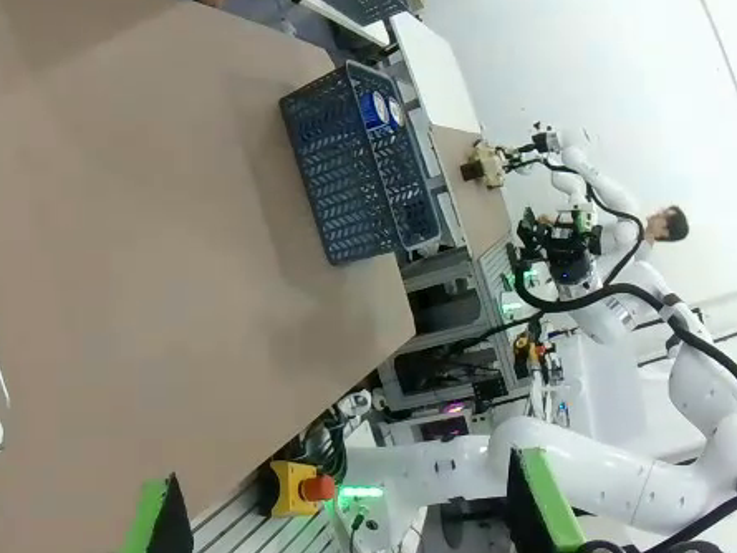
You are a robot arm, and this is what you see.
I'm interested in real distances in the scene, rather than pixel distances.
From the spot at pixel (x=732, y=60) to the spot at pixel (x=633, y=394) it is 272.5 cm.
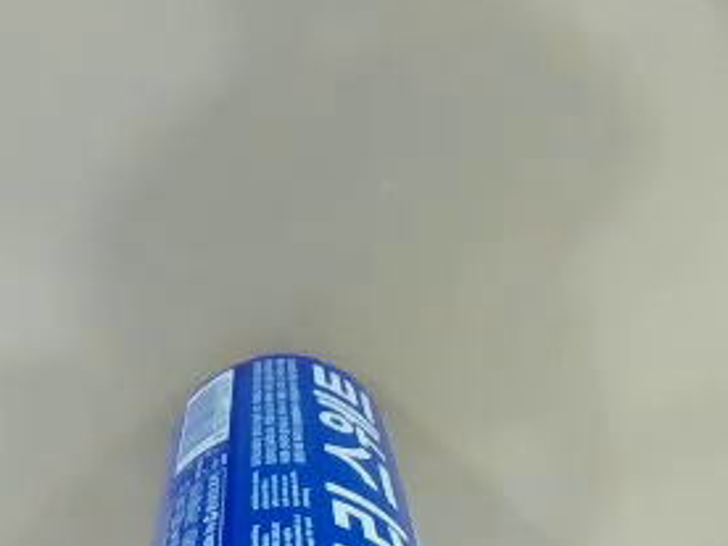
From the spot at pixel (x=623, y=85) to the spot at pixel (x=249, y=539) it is 14.6 cm.
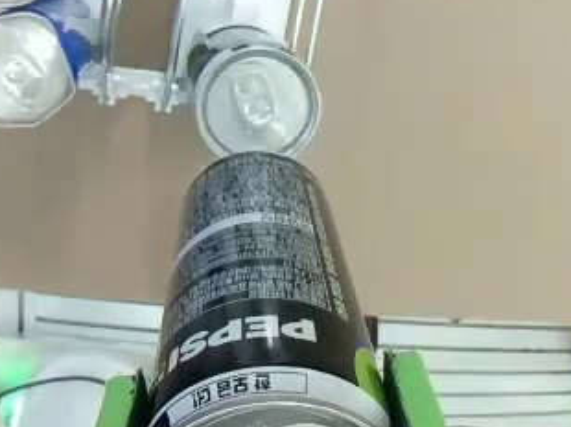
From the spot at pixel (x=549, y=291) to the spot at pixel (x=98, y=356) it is 42.0 cm.
